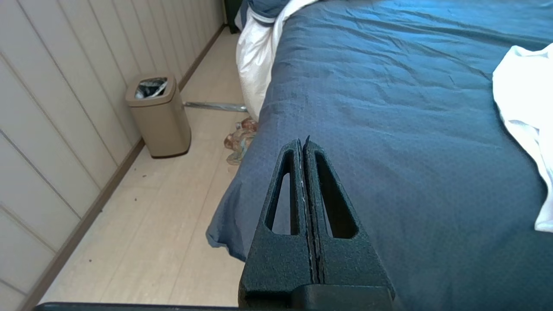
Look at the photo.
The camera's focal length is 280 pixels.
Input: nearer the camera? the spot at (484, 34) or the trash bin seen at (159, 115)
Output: spot at (484, 34)
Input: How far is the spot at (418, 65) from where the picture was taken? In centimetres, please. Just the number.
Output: 52.3
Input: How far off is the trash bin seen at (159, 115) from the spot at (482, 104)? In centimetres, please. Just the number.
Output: 94.0
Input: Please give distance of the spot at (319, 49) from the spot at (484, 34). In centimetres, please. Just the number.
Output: 36.4
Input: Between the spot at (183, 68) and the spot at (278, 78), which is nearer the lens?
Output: spot at (278, 78)
